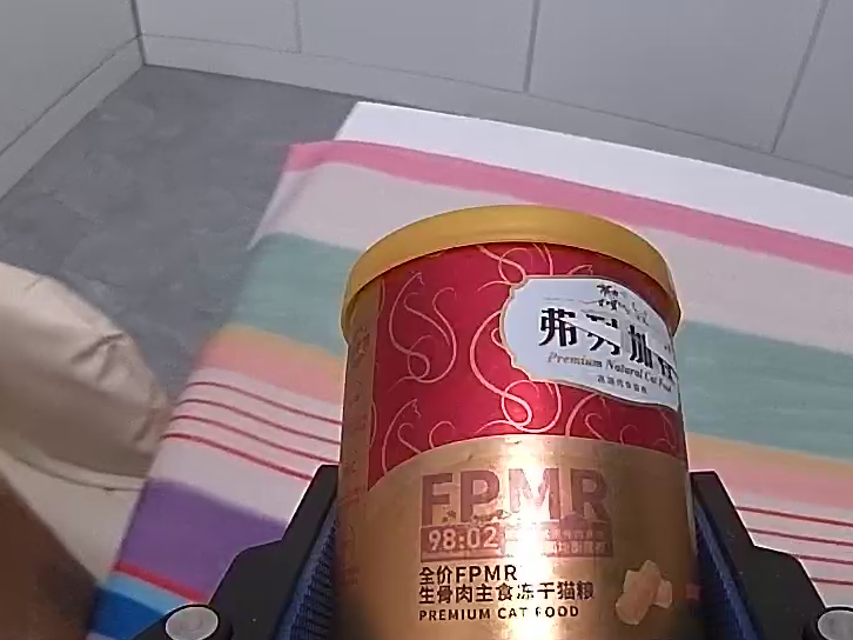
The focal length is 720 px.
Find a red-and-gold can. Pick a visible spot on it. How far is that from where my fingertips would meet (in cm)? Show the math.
Where the fingertips would meet: pixel (510, 491), depth ≈ 13.1 cm
Red-and-gold can: pixel (515, 451), depth ≈ 8.6 cm
Forward = object depth - fingertip depth = 8.6 - 13.1 = -4.5 cm
Right of the fingertips ≈ 0.1 cm
Down from the fingertips ≈ -1.7 cm
Straight-line distance = √(forward² + right² + down²) = √((-4.5)² + 0.1² + (-1.7)²) = 4.8 cm
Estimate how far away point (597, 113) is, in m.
1.300
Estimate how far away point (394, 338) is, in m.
0.098
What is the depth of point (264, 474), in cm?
35.4
